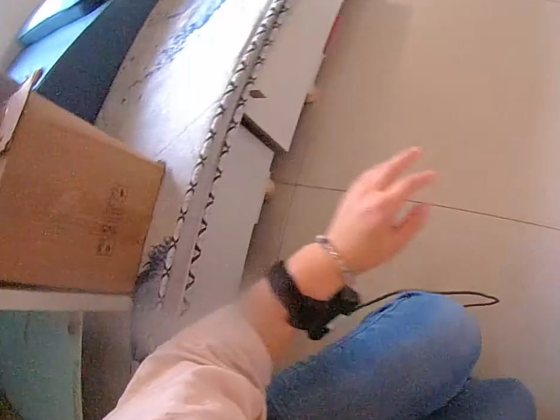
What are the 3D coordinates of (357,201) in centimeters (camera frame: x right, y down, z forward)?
(7.7, -0.9, 36.1)

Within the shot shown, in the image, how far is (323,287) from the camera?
0.347 m

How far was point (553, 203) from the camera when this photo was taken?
0.690 m

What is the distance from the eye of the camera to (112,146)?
1.672 ft

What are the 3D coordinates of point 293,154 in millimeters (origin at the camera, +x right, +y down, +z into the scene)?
(29, -137, 906)

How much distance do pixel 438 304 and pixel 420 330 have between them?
0.150 feet

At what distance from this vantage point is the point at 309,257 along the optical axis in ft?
1.149

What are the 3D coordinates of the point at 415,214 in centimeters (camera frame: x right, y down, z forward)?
(14.1, 0.3, 36.5)

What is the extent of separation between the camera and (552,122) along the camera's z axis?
0.714 m

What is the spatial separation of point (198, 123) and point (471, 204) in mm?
677

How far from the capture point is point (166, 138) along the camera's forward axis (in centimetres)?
63.1

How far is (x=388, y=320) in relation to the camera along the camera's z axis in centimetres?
45.8

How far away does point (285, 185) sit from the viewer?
897mm

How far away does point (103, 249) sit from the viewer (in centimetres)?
50.5

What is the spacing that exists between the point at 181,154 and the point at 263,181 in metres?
0.340
